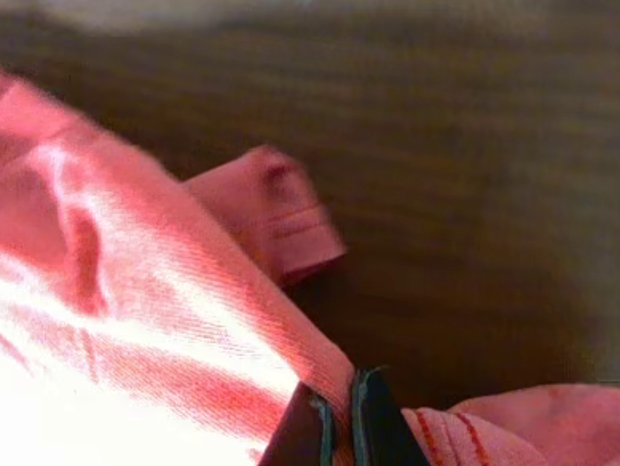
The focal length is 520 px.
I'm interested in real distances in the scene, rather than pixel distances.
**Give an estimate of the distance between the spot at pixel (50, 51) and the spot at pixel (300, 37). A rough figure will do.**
0.09 metres.

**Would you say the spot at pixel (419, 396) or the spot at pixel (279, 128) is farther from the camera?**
The spot at pixel (419, 396).

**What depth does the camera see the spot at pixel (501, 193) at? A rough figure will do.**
0.16 metres.

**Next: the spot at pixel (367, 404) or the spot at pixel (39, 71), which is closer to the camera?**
The spot at pixel (367, 404).

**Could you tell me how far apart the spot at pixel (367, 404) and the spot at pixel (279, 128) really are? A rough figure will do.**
0.11 metres.

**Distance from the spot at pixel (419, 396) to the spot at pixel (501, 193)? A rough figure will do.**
0.08 metres.

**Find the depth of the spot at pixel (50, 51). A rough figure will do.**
0.18 metres.

